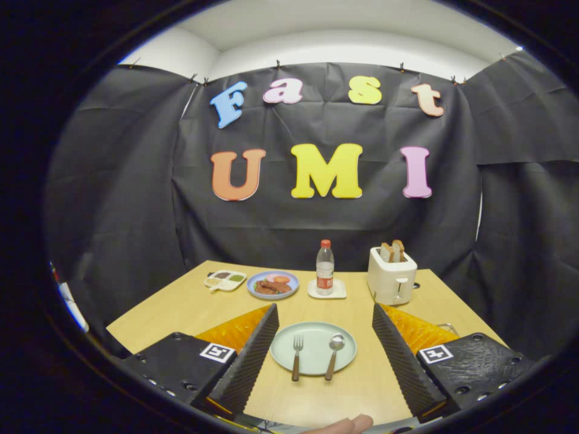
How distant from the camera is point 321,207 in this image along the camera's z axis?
3.076 ft

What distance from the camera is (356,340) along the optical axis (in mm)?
375

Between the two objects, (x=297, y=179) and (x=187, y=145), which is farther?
(x=187, y=145)

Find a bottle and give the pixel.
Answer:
[325, 267]

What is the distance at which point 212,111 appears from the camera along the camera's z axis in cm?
100.3

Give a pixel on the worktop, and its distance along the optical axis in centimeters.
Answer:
[179, 308], 51.5 centimeters

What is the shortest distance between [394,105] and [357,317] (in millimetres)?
1141

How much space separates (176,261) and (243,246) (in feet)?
1.658

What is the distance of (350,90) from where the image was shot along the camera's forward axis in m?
0.808

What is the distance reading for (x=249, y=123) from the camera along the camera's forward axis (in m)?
0.963

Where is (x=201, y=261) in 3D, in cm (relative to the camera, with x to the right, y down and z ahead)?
(-57.2, 30.7, 111.0)

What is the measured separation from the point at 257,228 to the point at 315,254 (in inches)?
13.18

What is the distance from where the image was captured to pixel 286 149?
0.936 meters

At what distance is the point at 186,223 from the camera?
1091 mm

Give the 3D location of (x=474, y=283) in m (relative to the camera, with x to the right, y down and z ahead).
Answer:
(0.990, 0.430, 0.629)

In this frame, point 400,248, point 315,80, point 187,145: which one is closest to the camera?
point 400,248

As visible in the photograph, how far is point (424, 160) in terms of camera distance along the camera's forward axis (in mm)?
773

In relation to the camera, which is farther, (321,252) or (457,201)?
(457,201)

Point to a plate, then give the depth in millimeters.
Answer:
[315,337], 406 millimeters

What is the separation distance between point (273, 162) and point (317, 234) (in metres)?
0.473
